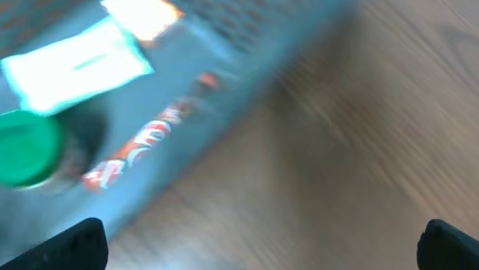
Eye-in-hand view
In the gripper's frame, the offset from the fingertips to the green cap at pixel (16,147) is 20.6 cm left, 8.7 cm down and 18.5 cm forward.
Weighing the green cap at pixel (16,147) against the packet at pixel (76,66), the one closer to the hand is the green cap.
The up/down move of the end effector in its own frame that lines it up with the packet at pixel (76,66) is 5.8 cm down.
